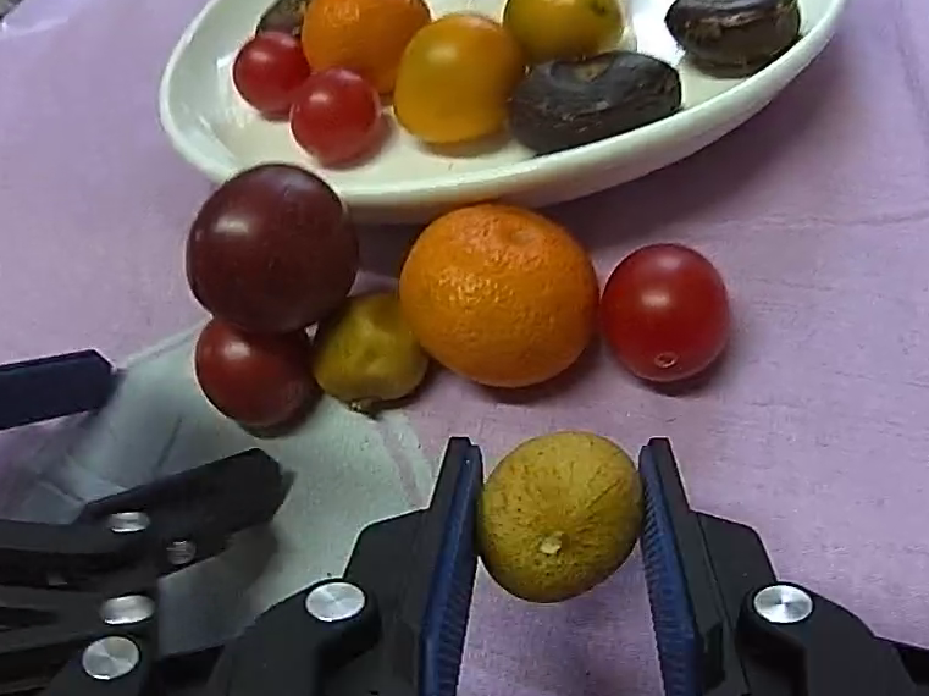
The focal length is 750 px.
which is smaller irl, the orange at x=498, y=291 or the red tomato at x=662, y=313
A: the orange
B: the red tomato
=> B
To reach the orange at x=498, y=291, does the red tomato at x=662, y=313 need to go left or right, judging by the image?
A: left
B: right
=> A
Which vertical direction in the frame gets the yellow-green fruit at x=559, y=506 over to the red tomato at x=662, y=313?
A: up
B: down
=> A
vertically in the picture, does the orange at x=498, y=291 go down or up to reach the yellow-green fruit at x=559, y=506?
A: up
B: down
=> B
